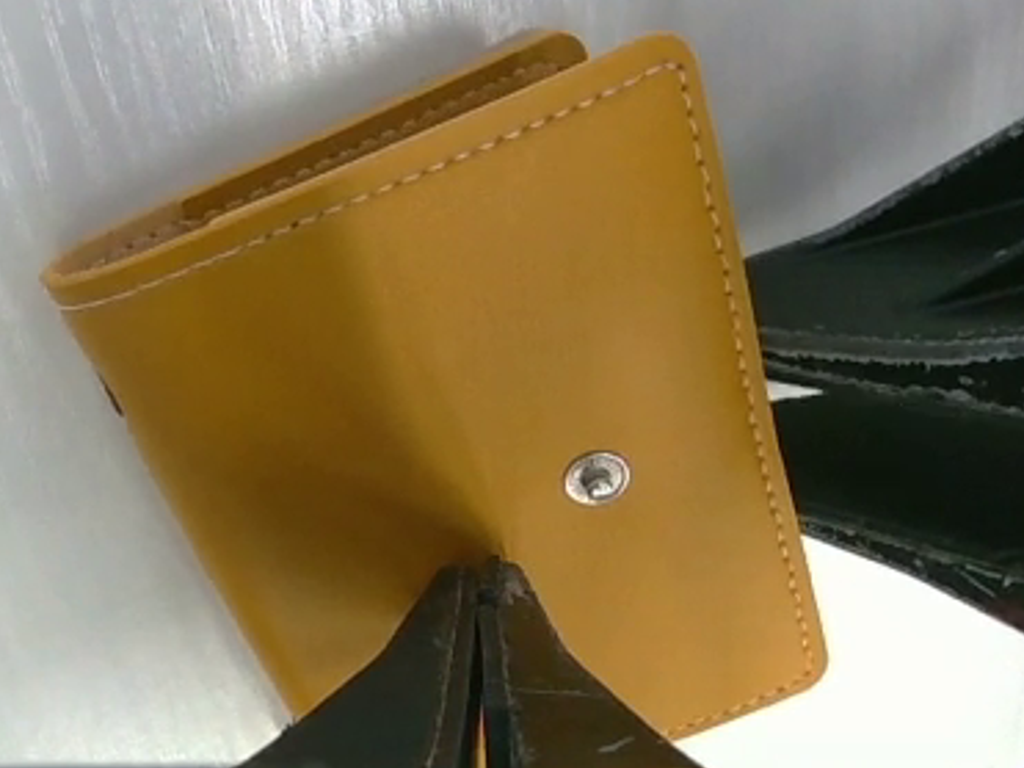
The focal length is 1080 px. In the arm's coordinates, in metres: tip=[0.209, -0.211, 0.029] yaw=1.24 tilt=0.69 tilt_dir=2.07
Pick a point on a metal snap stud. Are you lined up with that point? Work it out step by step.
Metal snap stud: at (597, 479)
Spot straight below the gripper: (420, 538)
Gap right in the picture ≈ 0.012 m
Gap up in the picture ≈ 0.018 m
Picture right, in the arm's axes = (cos(yaw), sin(yaw)) = (cos(1.24), sin(1.24)) = (0.325, 0.946)
Picture up, in the arm's axes = (-sin(yaw), cos(yaw)) = (-0.946, 0.325)
Move = gap right × picture right + gap up × picture up = 0.012 × (0.325, 0.946) + 0.018 × (-0.946, 0.325) = (-0.013, 0.017) m
New position = tip + move = (0.209, -0.211) + (-0.013, 0.017) = (0.196, -0.194) m
Length of the move = √((-0.013)² + 0.017²) = 0.021 m
Lined up (within 0.02 m)? 0.021 ≥ 0.02, so no
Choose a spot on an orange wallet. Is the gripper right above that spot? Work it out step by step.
Orange wallet: at (448, 332)
Spot straight below the gripper: (420, 538)
Gap right in the picture ≈ -0.008 m (as if seen from straight overhead; perspective puts the point's pixel right of the landing spot)
Gap up in the picture ≈ 0.039 m
Picture right, in the arm's axes = (cos(yaw), sin(yaw)) = (cos(1.24), sin(1.24)) = (0.325, 0.946)
Picture up, in the arm's axes = (-sin(yaw), cos(yaw)) = (-0.946, 0.325)
Move = gap right × picture right + gap up × picture up = -0.008 × (0.325, 0.946) + 0.039 × (-0.946, 0.325) = (-0.039, 0.005) m
New position = tip + move = (0.209, -0.211) + (-0.039, 0.005) = (0.170, -0.206) m
Length of the move = √((-0.039)² + 0.005²) = 0.039 m
Lined up (within 0.02 m)? 0.039 ≥ 0.02, so no
